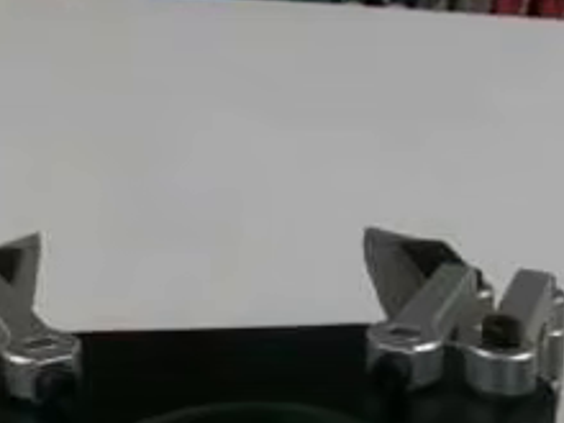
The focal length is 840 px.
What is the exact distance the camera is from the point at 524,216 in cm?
42.9

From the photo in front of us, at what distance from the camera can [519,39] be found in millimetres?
599

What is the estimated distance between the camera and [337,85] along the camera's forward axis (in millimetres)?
518

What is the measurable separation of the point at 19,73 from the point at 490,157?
27.7 centimetres

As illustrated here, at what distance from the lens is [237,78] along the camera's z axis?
0.509 metres

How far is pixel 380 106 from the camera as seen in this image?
503mm

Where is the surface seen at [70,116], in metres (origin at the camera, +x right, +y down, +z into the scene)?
(-0.117, -0.052, 0.453)

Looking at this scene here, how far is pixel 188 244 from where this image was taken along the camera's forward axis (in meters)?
0.377

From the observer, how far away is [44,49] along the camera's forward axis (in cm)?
51.4

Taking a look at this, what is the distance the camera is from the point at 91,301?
1.119ft

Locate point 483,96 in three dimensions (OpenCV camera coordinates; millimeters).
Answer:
(124, -72, 526)

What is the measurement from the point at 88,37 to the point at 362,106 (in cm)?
18.4

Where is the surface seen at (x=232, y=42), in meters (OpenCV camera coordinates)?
(-0.033, -0.112, 0.548)

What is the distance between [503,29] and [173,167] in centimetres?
30.6

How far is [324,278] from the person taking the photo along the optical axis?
373mm
